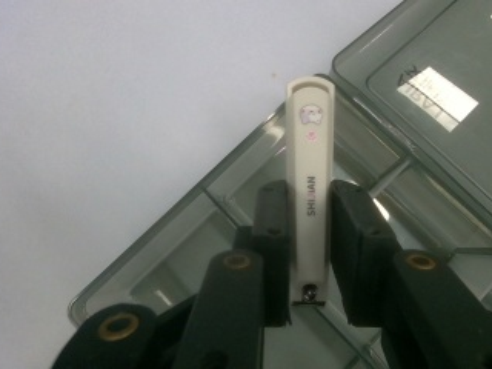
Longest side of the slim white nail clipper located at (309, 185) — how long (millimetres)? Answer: 62 mm
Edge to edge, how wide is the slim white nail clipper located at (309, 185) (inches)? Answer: 0.4 in
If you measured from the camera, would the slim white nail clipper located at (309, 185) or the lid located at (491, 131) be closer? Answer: the slim white nail clipper
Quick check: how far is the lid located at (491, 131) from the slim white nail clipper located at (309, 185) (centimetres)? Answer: 12.8 cm
